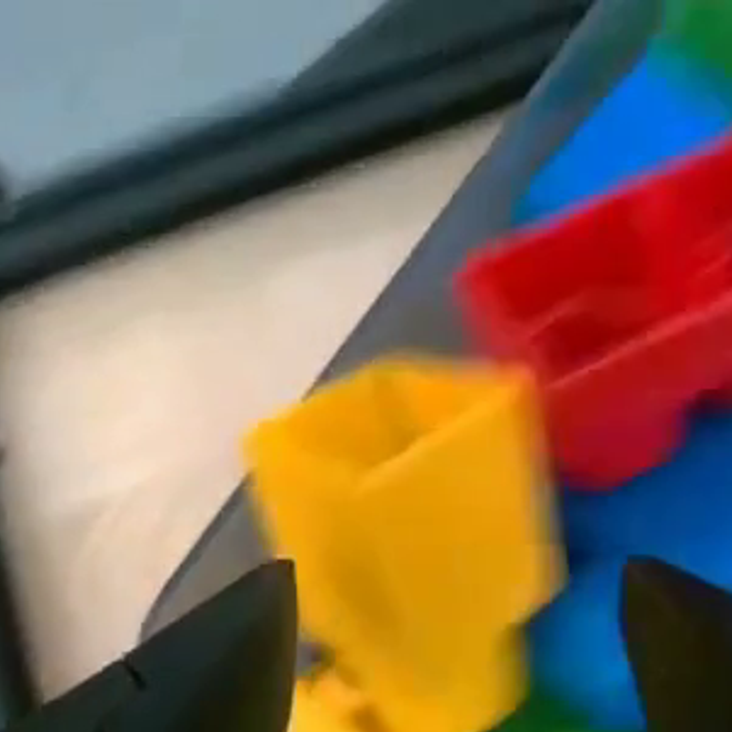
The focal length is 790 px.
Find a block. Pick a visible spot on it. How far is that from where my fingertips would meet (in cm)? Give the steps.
Where the fingertips would meet: at (453, 583), depth ≈ 11.0 cm
Block: at (400, 473), depth ≈ 10.3 cm
Forward = object depth - fingertip depth = 10.3 - 11.0 = -0.7 cm
Right of the fingertips ≈ -0.8 cm
Down from the fingertips ≈ -1.5 cm
Distance = √(forward² + right² + down²) = √((-0.7)² + (-0.8)² + (-1.5)²) = 1.8 cm
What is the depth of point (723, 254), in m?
0.12
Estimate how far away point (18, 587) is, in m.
0.21
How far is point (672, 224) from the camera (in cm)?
12.6
